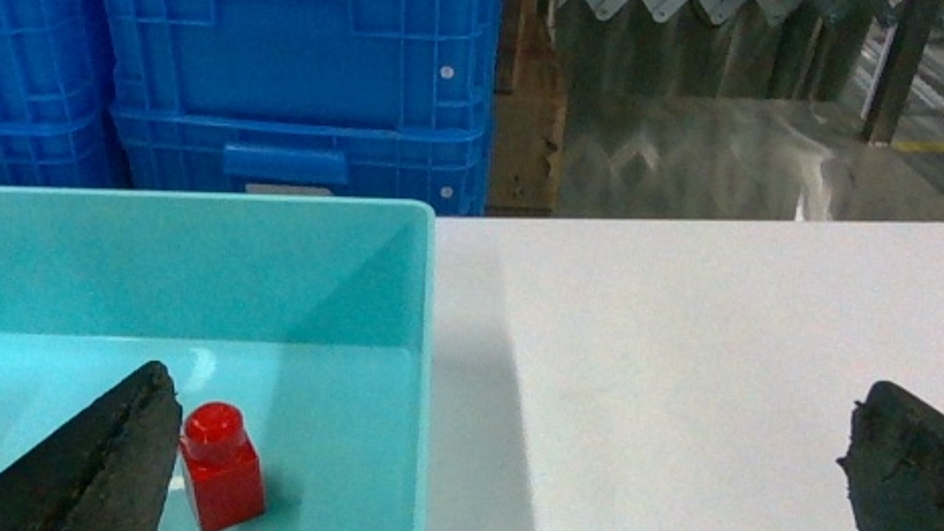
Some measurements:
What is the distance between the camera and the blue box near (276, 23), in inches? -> Around 24.5 inches.
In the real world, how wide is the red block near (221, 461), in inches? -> Maybe 1.2 inches.
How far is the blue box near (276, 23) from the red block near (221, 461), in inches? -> About 14.6 inches apart.
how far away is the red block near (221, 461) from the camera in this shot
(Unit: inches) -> Approximately 14.1 inches.
